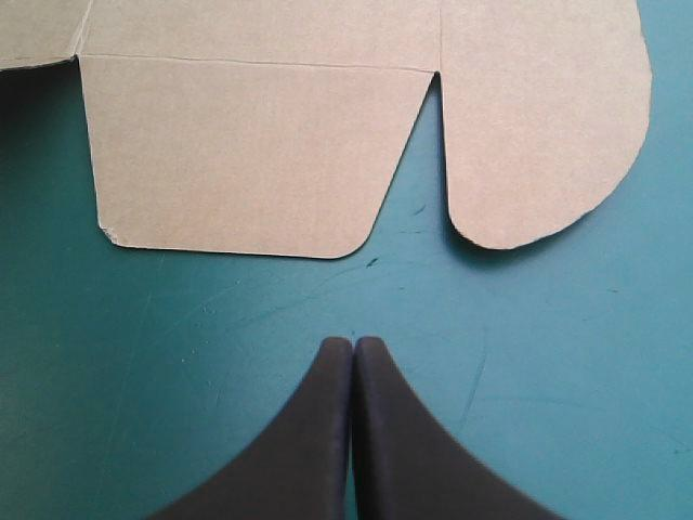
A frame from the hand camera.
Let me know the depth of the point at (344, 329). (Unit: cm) approximately 17.0 centimeters
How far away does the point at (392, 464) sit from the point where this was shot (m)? approximately 0.072 meters
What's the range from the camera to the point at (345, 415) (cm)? approximately 9.1 centimeters
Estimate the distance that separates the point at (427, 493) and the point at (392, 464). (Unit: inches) approximately 0.3 inches
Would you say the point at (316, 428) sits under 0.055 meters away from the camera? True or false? false
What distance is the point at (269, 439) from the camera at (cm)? approximately 7.8 centimeters
